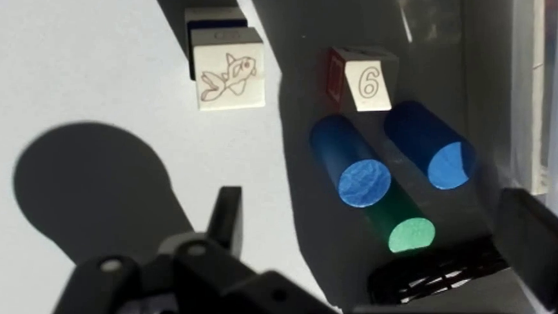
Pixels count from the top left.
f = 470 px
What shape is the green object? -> A cylinder
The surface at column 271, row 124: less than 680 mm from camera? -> Yes.
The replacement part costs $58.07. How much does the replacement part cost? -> The replacement part costs $58.07.
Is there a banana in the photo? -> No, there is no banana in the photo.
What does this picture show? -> A gripper's dark fingers reach over a light surface and a shadowed area holding picture and number blocks along with blue and green cylinders.
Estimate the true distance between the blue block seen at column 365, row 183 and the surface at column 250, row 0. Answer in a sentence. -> Taking depth into account, the blue block seen at column 365, row 183 and the surface at column 250, row 0 are 113 mm apart.
